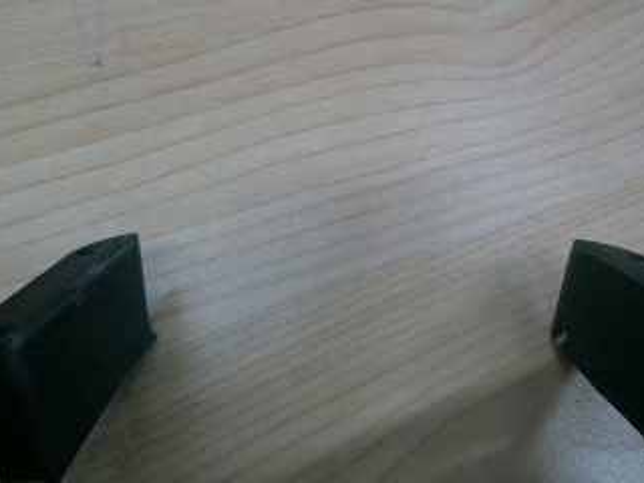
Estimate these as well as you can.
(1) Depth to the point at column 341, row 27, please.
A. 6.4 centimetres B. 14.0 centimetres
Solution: B.
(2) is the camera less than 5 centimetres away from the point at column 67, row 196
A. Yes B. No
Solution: B.
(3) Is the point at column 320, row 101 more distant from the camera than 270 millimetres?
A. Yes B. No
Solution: B.
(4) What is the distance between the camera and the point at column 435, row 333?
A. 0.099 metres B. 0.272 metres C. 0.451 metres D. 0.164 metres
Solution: A.
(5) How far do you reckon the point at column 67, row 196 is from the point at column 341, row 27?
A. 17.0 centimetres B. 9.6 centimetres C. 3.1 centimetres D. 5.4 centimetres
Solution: B.
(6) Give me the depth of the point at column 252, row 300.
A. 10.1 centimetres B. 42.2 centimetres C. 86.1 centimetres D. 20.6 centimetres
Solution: A.
